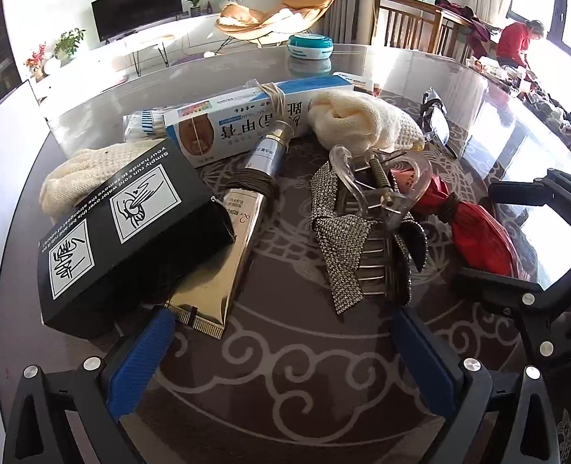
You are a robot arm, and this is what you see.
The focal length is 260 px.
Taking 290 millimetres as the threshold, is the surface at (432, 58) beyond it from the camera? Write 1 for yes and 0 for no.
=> 1
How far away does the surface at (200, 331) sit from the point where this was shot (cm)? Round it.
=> 10 centimetres
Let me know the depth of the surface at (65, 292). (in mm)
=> 79 millimetres
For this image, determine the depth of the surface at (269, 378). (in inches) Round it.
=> 4 inches
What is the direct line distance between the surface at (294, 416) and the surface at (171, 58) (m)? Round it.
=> 2.73 metres
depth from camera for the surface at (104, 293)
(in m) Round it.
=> 0.09 metres
